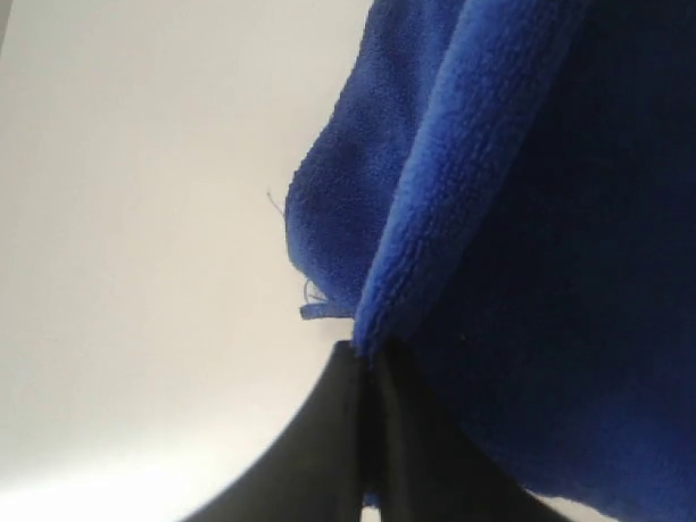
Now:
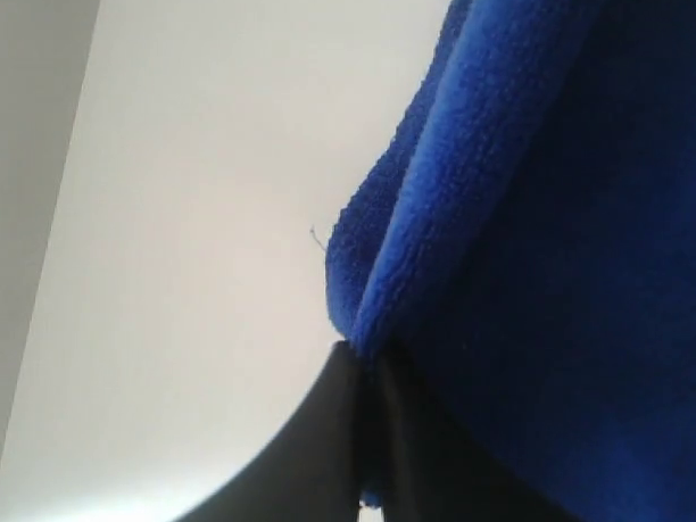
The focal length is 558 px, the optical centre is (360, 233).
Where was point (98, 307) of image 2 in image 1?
[25, 255]
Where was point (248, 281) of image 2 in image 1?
[170, 215]
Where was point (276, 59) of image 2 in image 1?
[189, 30]
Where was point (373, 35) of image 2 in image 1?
[268, 13]
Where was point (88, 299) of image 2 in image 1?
[13, 250]
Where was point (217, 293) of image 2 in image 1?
[143, 229]
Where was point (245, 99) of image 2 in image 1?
[162, 63]
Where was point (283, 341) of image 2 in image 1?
[202, 260]
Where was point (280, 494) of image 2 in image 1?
on the gripper
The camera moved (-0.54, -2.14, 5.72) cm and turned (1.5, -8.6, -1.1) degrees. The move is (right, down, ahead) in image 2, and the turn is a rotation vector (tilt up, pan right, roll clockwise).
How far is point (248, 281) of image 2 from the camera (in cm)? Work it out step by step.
Same point in image 1: (170, 215)
Lens distortion: small
With the camera's turn undone = (170, 215) rotated by (-1.5, 8.6, 1.1) degrees = (260, 227)
Shift in y = 227 − 281 = -54 px
Pixels from centre = 227 − 233 = -6 px
Depth = (focal length × move down − pixels from centre × move ahead) ÷ shift = (558 × (-2.14) − (-6) × 5.72) ÷ (-54) = (-1194.12 − (-34.32)) ÷ (-54) = -1159.8 ÷ (-54) = 21.5 cm
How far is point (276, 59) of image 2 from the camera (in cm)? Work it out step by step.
Same point in image 1: (189, 30)
Lens distortion: small
With the camera's turn undone = (189, 30) rotated by (-1.5, 8.6, 1.1) degrees = (282, 50)
Shift in y = 50 − 59 = -9 px, too small to triangulate
Depth by eye ≈ 21.9 cm
